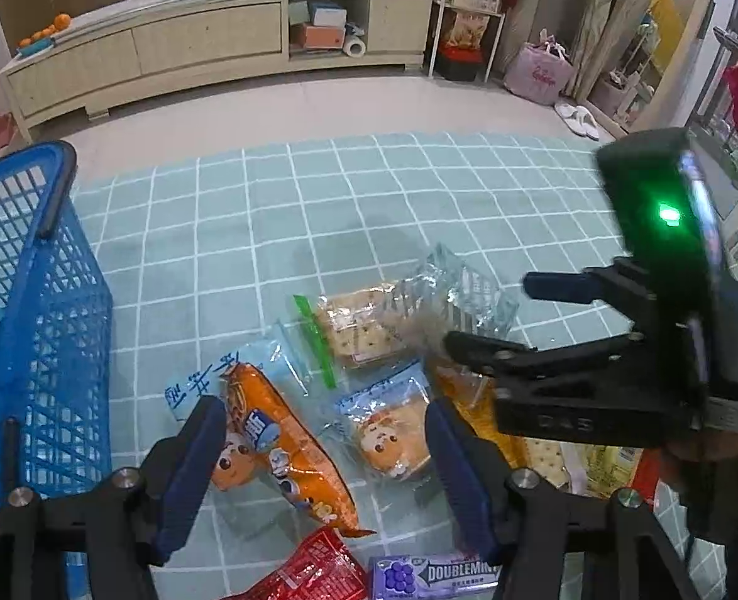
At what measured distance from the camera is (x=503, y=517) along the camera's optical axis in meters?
0.066

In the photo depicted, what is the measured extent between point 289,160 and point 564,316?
283 millimetres

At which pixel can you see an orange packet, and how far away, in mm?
(279, 444), 161 mm

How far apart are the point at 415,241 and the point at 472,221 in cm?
6.3

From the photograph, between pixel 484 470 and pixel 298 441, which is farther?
pixel 298 441

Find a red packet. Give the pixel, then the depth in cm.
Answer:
(279, 594), 15.3 cm

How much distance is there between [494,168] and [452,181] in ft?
0.214

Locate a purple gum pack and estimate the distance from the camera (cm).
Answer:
(432,575), 16.1 cm

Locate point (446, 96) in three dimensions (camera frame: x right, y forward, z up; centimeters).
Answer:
(33.0, 136.8, 80.5)

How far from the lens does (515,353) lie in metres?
0.159

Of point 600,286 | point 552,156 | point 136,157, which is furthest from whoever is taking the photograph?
point 136,157

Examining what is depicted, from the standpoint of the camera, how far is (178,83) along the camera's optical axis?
114.2cm

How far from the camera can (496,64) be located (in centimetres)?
145.5

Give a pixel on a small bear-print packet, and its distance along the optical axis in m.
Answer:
[385, 431], 0.199 m

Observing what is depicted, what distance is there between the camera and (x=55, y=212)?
5.06 inches

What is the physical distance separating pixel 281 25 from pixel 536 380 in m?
1.458

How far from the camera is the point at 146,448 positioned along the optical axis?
0.631 feet

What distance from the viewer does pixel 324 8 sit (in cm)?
112.4

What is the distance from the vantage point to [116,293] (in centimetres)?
24.7

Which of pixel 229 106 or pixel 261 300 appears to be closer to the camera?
pixel 261 300

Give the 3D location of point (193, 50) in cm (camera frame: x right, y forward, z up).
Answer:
(-59.9, 106.2, 90.2)

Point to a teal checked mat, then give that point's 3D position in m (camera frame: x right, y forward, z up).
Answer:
[317, 192], at (-0.044, 0.326, 0.094)

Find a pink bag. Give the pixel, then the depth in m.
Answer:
[540,73], 1.356 m
